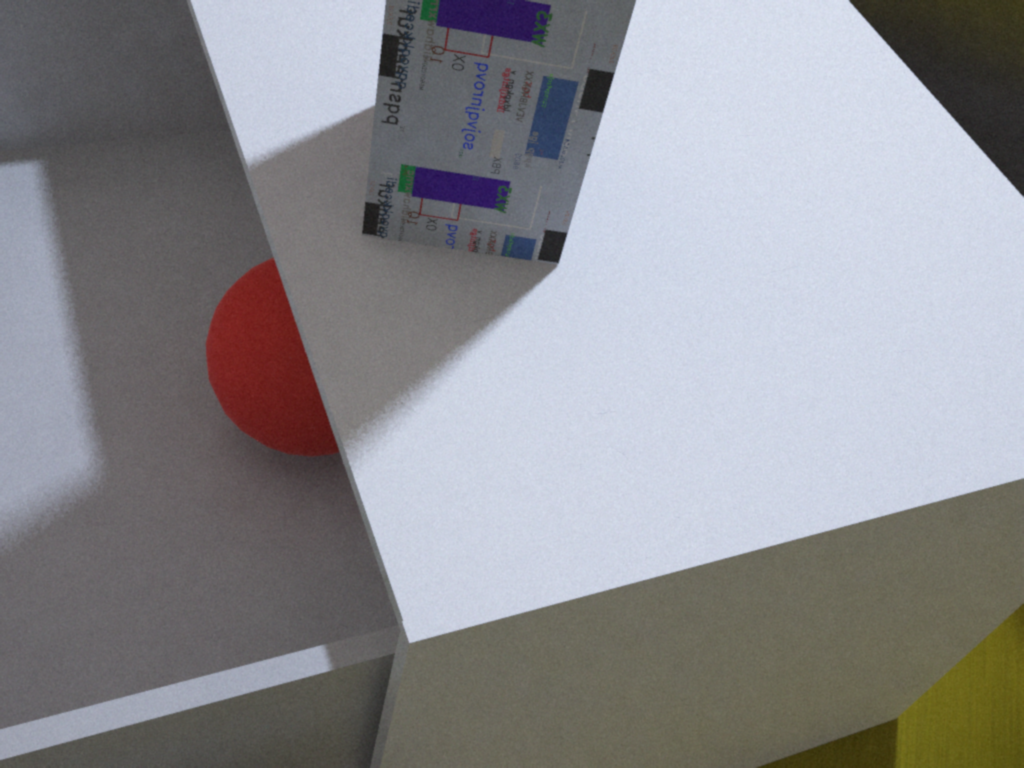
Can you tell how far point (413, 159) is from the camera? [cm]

35.2

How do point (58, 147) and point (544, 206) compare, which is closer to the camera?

point (544, 206)

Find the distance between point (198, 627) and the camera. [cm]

41.2

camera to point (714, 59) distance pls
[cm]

48.3

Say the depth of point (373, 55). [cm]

44.2

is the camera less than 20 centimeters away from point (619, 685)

No.

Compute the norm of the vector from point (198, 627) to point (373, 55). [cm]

22.8

